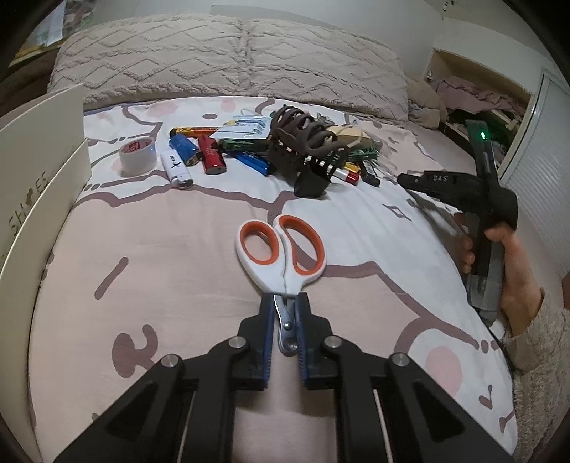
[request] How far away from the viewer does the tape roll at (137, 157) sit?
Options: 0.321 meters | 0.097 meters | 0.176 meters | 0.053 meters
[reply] 0.176 meters
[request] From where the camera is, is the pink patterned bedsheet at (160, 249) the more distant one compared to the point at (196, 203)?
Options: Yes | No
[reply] No
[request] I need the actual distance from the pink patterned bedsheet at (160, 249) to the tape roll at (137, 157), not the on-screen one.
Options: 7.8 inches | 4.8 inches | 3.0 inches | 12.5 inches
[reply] 4.8 inches
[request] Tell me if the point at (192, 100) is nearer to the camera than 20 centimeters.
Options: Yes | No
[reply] No
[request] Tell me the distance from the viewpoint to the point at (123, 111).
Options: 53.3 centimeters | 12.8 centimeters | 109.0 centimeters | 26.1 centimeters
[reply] 26.1 centimeters
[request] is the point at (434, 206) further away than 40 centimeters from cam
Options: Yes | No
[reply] No
